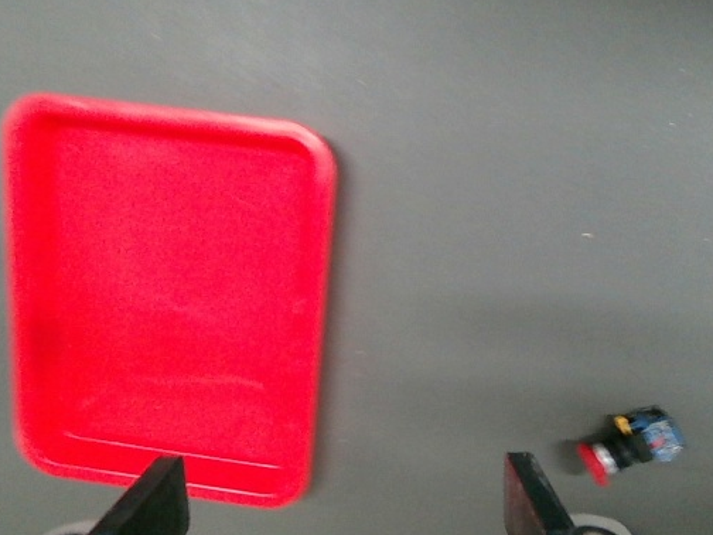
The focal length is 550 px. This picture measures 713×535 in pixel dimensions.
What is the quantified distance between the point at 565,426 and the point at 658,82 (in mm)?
291

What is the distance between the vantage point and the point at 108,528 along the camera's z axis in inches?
4.59

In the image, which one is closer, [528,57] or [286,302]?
[528,57]

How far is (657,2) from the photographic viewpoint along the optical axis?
0.401 metres

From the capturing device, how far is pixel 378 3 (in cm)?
42.5

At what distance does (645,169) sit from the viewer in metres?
0.422

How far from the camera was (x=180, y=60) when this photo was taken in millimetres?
450

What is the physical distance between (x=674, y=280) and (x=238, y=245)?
1.189ft

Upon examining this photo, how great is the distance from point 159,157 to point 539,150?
311 mm

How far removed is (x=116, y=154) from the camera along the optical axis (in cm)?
46.9

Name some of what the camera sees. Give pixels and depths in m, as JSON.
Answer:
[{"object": "red-capped button", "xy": [634, 440], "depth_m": 0.438}]

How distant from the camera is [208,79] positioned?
45.0 centimetres

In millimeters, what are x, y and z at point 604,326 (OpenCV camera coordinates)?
(208, 49, 448)

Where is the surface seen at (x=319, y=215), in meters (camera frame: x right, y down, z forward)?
(-0.029, -0.040, 0.435)

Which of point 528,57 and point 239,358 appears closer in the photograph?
point 528,57

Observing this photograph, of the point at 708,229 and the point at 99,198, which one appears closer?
the point at 708,229

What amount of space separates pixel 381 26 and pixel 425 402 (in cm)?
31.2

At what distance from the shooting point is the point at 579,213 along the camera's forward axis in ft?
1.425
